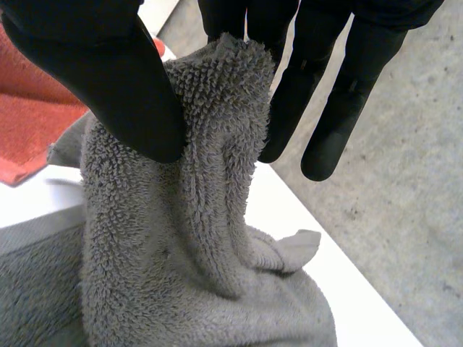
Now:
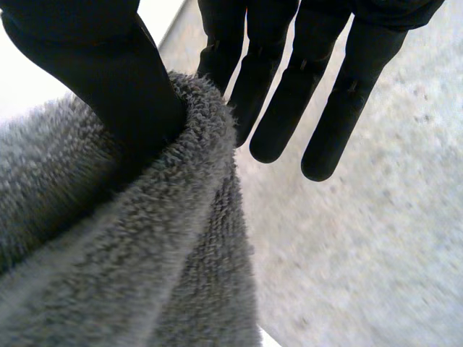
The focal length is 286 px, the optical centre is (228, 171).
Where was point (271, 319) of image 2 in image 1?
[320, 205]
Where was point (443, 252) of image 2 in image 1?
out of view
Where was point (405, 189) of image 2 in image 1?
out of view
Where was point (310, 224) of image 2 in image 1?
[391, 116]
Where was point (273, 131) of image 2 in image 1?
moved
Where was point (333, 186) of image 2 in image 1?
[432, 77]
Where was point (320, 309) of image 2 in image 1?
[377, 203]
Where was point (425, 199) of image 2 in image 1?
out of view
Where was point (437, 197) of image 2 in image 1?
out of view
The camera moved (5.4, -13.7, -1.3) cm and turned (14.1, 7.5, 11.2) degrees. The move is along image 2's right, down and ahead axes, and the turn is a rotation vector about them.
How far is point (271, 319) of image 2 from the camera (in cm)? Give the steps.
In image 1: (320, 205)
Lens distortion: small
Corrected for the turn = (320, 205) rotated by (-14.1, -7.5, -11.2) degrees = (296, 261)
Disparity in y = 261 - 319 = -58 px
Pixels from centre = 261 - 171 = 90 px
Depth = (focal length * move down - pixels from centre * move ahead) / disparity = (286 * (-13.7) - 90 * (-1.3)) / (-58) = (-3918.2 - (-117)) / (-58) = -3801.2 / (-58) = 65.5 cm
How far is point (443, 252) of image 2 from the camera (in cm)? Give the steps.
In image 1: out of view, so can't triangulate
Depth ≈ 53.0 cm
